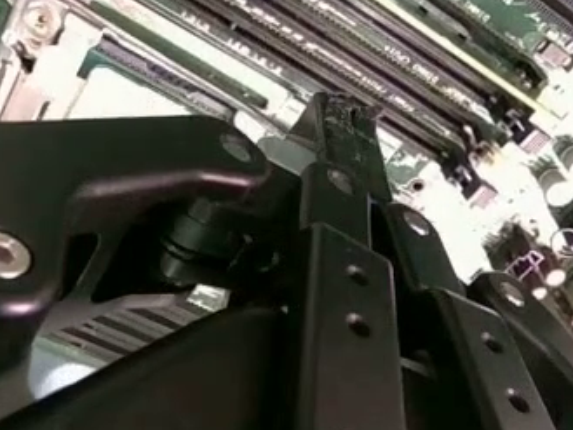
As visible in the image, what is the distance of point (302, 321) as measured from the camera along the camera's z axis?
0.279ft

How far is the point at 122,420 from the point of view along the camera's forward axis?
2.64 inches

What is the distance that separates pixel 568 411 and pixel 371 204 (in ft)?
0.165

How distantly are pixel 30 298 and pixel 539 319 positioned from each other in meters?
0.088

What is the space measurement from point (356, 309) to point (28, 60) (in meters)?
0.126

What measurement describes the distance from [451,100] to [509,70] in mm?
17

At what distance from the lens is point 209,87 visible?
0.186m

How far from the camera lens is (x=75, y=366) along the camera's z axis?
245mm

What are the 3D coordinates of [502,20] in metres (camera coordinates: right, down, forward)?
(0.056, -0.050, 0.181)

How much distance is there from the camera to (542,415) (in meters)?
0.089

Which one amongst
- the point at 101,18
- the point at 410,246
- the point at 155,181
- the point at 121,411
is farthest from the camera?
the point at 101,18

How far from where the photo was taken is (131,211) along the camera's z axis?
3.97 inches

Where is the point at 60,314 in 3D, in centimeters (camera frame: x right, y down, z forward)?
(-3.2, 1.4, 9.7)

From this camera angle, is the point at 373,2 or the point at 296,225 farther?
the point at 373,2

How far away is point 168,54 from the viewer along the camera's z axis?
0.594 feet

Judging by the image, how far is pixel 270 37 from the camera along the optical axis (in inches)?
6.99

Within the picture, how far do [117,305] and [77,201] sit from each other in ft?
0.082

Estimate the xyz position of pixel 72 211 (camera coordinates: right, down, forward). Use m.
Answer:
(-0.027, 0.000, 0.088)

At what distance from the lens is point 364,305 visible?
0.304 feet

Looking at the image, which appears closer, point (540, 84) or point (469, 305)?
point (469, 305)

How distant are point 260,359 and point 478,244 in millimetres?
153

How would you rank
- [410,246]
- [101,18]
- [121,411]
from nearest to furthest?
1. [121,411]
2. [410,246]
3. [101,18]

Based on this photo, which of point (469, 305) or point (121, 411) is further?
point (469, 305)
